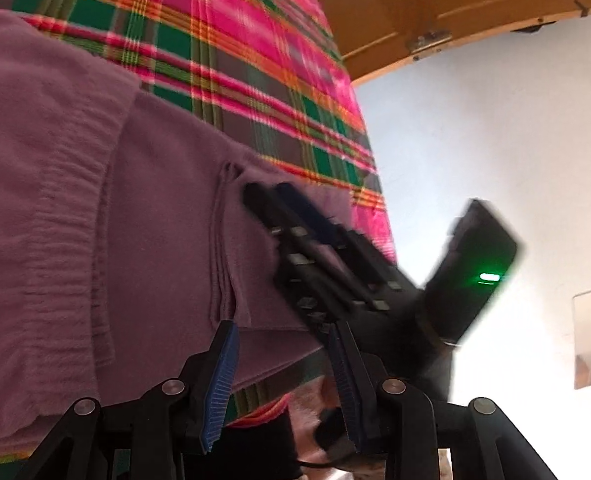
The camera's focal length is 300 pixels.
Find the depth of pixel (92, 125).
(A) 10.4 in
(B) 6.4 in
(C) 2.4 in
(D) 3.9 in
D
What depth would a depth sensor at the camera report for pixel (70, 265)?
(A) 1.8 in
(B) 3.5 in
B
Distance of pixel (249, 269) from the lens?
(A) 16.6 in
(B) 7.7 in
B
Could you tell me how far apart pixel (149, 199) and pixel (249, 269) really are?
(A) 3.1 in
(B) 1.8 in
(C) 1.0 in
(D) 5.3 in
A
Give an estimate of the distance between pixel (92, 125) and pixel (208, 98).
(A) 3.3 in
(B) 5.3 in
(C) 8.6 in
(D) 13.9 in
B
